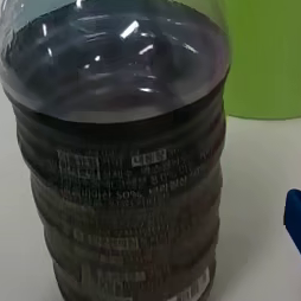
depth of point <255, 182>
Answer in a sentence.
Point <255, 182> has a depth from the camera of 0.256 m.
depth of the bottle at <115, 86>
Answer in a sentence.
The bottle at <115, 86> has a depth from the camera of 0.113 m.
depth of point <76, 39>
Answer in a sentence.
Point <76, 39> has a depth from the camera of 0.110 m.
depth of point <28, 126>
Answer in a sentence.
Point <28, 126> has a depth from the camera of 0.125 m.
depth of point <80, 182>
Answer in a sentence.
Point <80, 182> has a depth from the camera of 0.129 m.
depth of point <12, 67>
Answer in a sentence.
Point <12, 67> has a depth from the camera of 0.117 m.
